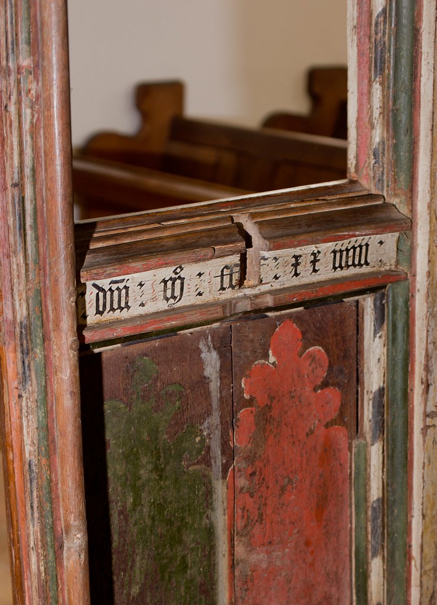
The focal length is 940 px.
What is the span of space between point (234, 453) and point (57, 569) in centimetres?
33

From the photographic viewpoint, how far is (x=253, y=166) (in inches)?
117

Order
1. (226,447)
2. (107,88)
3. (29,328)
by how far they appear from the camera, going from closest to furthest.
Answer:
(29,328) → (226,447) → (107,88)

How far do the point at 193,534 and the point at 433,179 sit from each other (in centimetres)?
67

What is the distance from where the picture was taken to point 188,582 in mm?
1461

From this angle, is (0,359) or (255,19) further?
(255,19)

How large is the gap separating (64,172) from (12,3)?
204 mm

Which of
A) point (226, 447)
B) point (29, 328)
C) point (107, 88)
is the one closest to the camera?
point (29, 328)

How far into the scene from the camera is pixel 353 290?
4.81 feet

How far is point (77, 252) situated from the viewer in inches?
48.2

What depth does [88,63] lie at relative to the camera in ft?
10.3

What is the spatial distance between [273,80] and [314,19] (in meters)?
0.28

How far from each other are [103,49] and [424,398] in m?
2.04

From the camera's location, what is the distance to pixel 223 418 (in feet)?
4.67

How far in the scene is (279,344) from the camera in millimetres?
1441

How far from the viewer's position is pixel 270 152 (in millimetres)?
2867

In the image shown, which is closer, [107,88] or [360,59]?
[360,59]

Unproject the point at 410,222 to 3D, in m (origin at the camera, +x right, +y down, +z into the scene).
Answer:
(0.30, -0.13, 1.47)

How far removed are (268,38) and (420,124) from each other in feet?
6.88

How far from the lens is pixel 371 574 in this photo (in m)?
1.61

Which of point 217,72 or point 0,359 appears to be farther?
point 217,72

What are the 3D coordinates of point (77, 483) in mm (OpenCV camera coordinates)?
(-187, 240, 1238)

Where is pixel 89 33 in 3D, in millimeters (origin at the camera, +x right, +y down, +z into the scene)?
(-431, -897, 3129)
